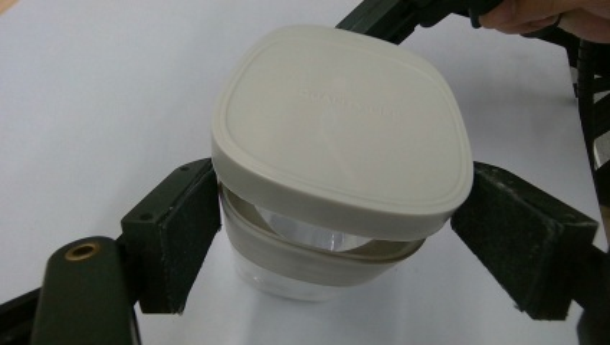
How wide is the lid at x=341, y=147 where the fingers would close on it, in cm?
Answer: 6.7
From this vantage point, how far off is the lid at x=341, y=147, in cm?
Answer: 7.8
